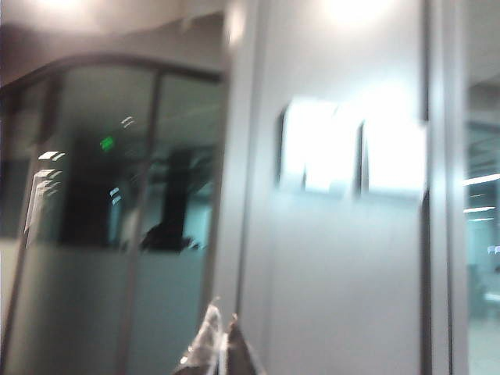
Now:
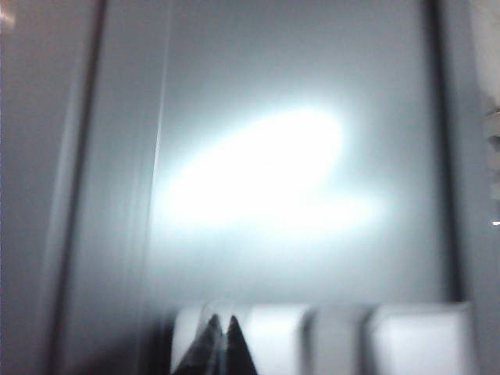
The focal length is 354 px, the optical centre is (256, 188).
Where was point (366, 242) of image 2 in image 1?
[367, 105]
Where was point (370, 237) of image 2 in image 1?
[370, 102]
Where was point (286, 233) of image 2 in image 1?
[326, 98]
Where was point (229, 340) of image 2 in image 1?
on the gripper
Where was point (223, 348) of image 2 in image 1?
on the gripper
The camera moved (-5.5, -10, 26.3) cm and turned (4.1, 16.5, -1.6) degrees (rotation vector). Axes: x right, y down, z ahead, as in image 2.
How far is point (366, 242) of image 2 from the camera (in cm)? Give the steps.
In image 1: (367, 105)
Lens distortion: small
With the camera's turn undone = (367, 105) rotated by (-4.1, -16.5, 1.6) degrees = (263, 136)
Shift in y = 136 - 242 = -106 px
Pixels from centre = 136 - 188 = -52 px
Depth = (focal length * move down - pixels from centre * move ahead) / shift = (354 * (-10) - (-52) * 26.3) / (-106) = (-3540 - (-1367.6)) / (-106) = -2172.4 / (-106) = 20.5 cm
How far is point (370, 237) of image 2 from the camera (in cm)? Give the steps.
In image 1: (370, 102)
Lens distortion: small
With the camera's turn undone = (370, 102) rotated by (-4.1, -16.5, 1.6) degrees = (265, 134)
Shift in x = 265 - 370 = -105 px
Pixels from centre = 265 - 256 = 9 px
Depth = (focal length * move right - pixels from centre * move ahead) / shift = (354 * (-5.5) - 9 * 26.3) / (-105) = (-1947 - 236.7) / (-105) = -2183.7 / (-105) = 20.8 cm
